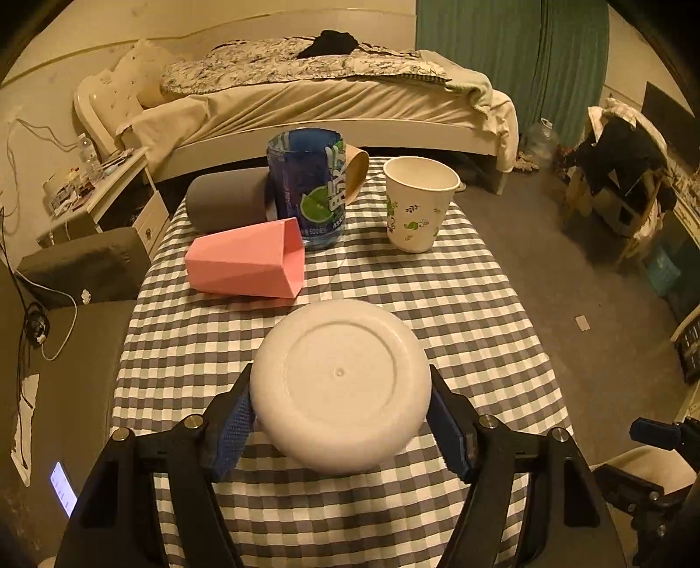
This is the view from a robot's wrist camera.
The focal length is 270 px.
Checking: how far is the surface at (180, 385) from my camera right now? (Unit: cm) Number only.
Answer:
18.1
Checking: how far is the surface at (447, 382) from my camera right now? (Unit: cm) Number only.
Answer:
18.5
Checking: how far is the surface at (351, 191) from my camera right now? (Unit: cm) Number only.
Answer:
32.3
Checking: how far is the surface at (176, 110) from my camera right now? (Unit: cm) Number only.
Answer:
78.2
Checking: how far is the surface at (142, 212) from my camera right now? (Unit: cm) Number only.
Answer:
85.8
Checking: how far is the surface at (198, 116) from my camera right now? (Unit: cm) Number only.
Answer:
82.9
I want to know how far the surface at (315, 337) is from the camera. (Unit: cm) Number only.
Answer:
9.5
What is the Euclidean distance between the surface at (351, 191) and the surface at (447, 382)? (Unit: cm) Number only.
Answer:
25.2
